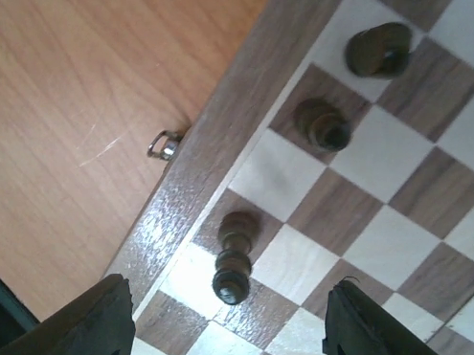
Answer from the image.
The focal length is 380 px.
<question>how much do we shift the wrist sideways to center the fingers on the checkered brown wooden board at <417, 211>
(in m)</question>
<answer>Right 0.077 meters</answer>
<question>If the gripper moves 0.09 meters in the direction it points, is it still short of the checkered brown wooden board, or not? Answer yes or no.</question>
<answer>No</answer>
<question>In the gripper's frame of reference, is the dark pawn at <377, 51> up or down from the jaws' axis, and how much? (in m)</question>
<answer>Up 0.055 meters</answer>
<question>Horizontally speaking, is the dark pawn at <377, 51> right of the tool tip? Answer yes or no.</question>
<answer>Yes</answer>
